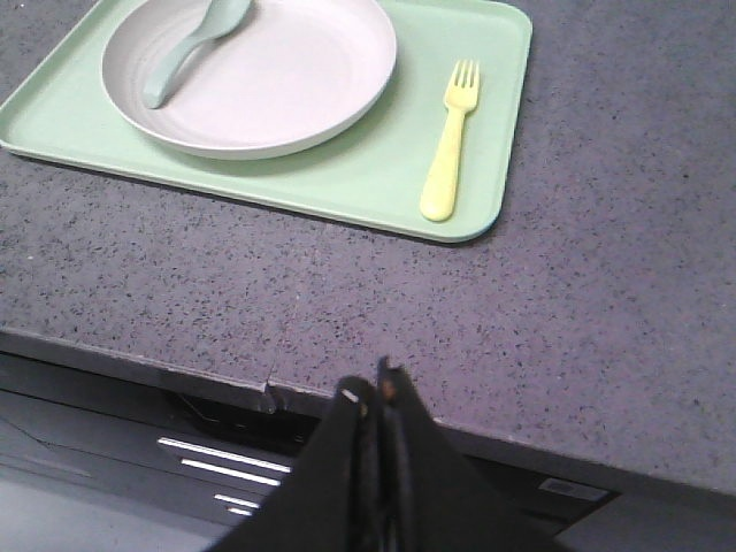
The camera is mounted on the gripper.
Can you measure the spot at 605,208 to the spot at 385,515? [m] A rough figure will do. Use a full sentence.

A string stretched from the spot at 605,208 to the spot at 385,515 would measure 0.34 m.

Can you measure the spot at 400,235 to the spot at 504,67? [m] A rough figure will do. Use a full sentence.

A string stretched from the spot at 400,235 to the spot at 504,67 would measure 0.19 m.

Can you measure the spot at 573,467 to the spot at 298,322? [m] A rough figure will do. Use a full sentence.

A string stretched from the spot at 573,467 to the spot at 298,322 would measure 0.17 m.

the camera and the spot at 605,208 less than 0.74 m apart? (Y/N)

Y

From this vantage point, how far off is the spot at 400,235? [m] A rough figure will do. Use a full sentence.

The distance from the camera to the spot at 400,235 is 0.38 m.

